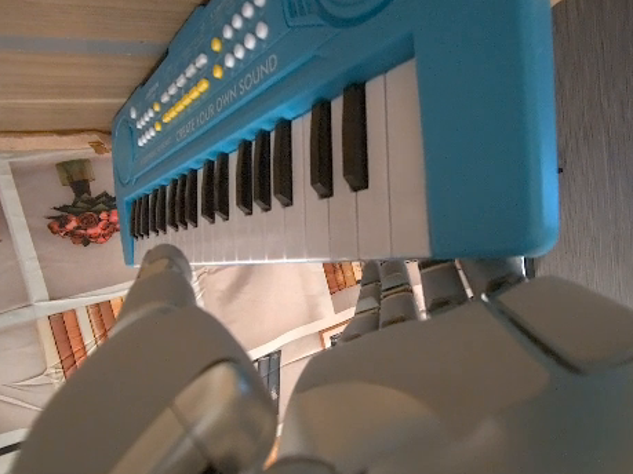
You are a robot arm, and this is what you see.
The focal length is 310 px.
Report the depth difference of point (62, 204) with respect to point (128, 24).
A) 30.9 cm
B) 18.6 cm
A

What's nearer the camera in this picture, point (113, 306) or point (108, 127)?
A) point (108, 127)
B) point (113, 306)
A

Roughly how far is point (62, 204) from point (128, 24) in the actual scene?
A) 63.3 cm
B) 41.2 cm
B

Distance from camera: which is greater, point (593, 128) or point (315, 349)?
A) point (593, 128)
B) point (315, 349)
A

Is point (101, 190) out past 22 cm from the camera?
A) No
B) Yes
B

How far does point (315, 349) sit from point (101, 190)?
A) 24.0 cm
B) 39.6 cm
B

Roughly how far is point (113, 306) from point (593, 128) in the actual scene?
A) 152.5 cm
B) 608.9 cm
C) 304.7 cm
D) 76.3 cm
A

